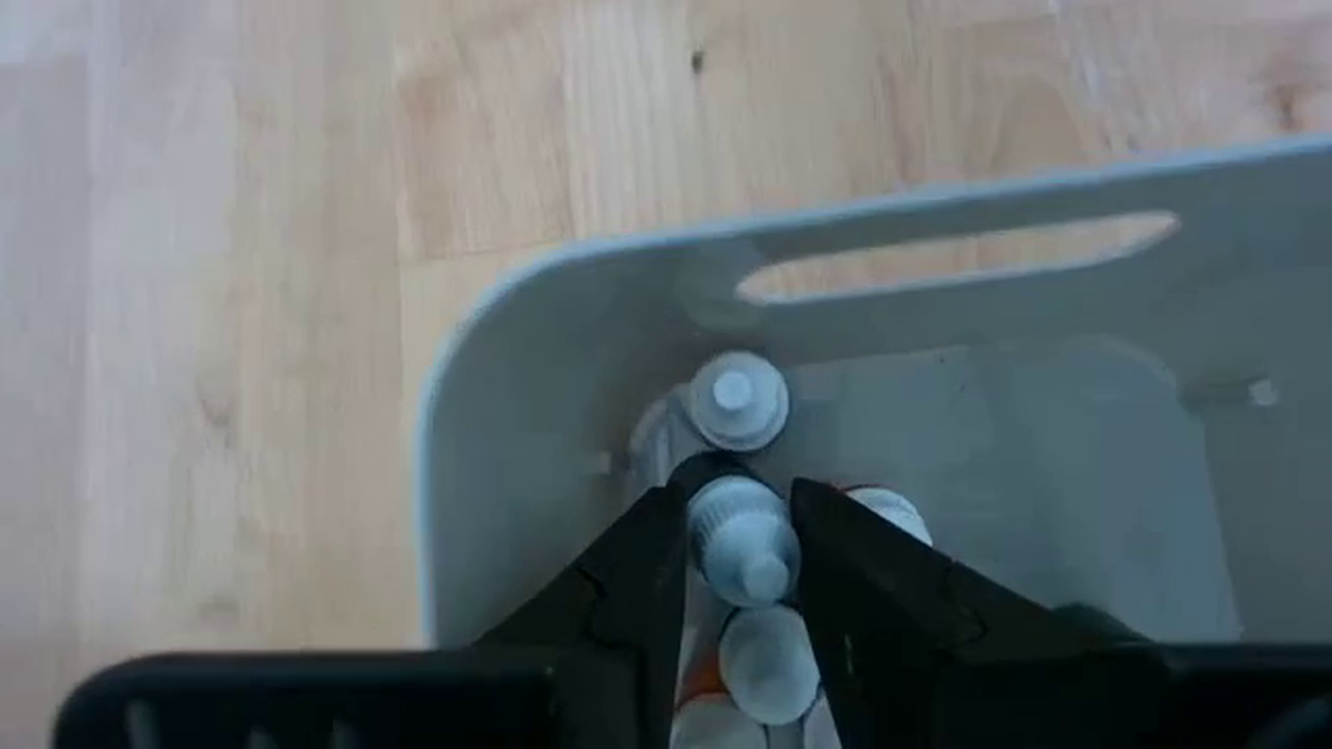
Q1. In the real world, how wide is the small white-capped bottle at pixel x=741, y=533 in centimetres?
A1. 1.3

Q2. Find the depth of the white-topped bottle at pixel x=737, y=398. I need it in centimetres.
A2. 10.8

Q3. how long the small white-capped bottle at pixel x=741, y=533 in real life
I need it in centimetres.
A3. 1.8

